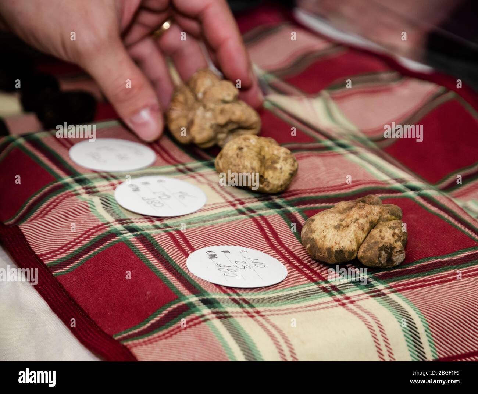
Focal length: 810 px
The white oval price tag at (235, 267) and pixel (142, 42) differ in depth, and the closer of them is the white oval price tag at (235, 267).
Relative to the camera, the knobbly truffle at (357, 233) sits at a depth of 321mm.
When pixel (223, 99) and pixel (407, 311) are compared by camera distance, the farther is pixel (223, 99).
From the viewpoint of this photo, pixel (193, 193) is 361mm away.
